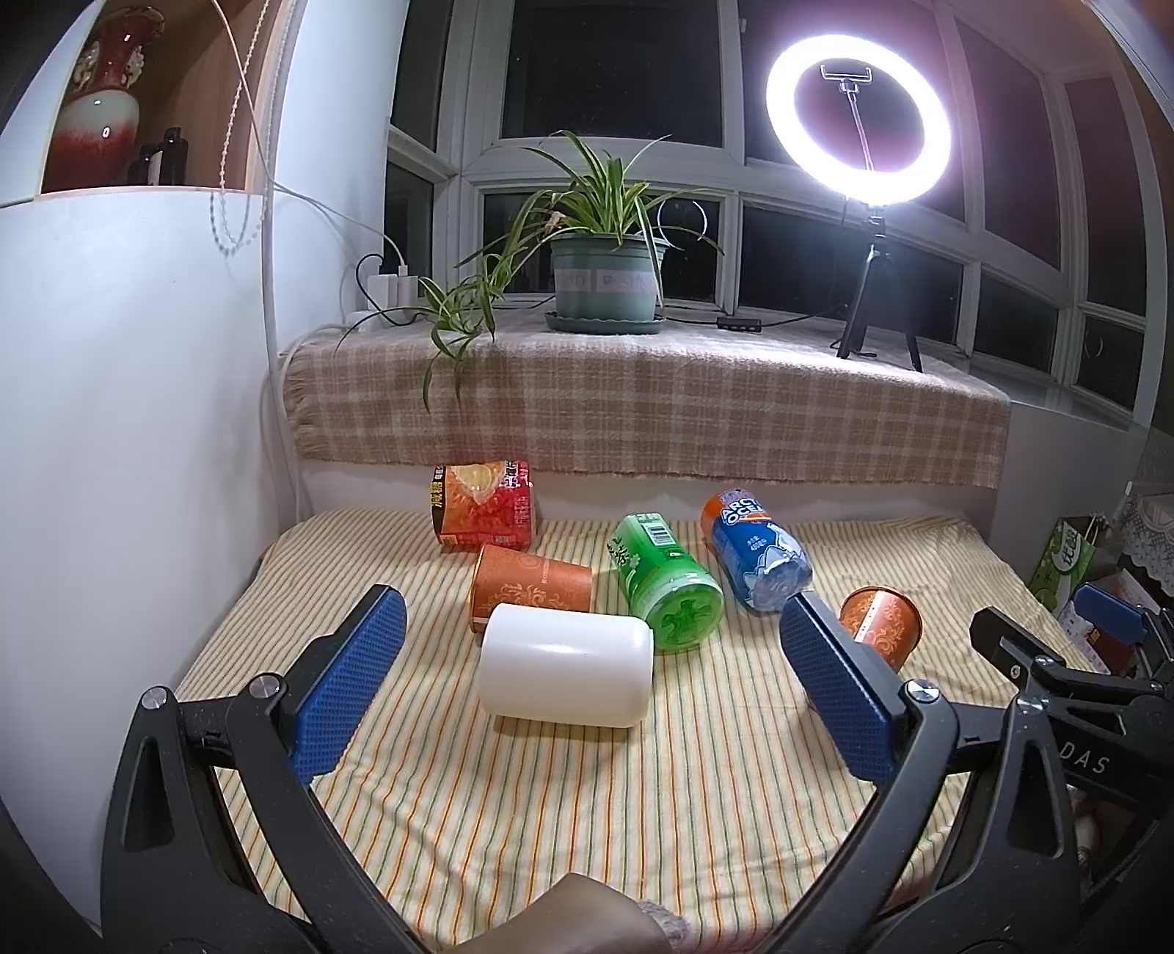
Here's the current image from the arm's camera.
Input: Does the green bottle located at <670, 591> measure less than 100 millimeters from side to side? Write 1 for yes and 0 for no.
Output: 1
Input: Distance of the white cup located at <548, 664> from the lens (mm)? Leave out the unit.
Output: 234
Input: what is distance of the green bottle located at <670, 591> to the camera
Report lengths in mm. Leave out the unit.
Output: 299
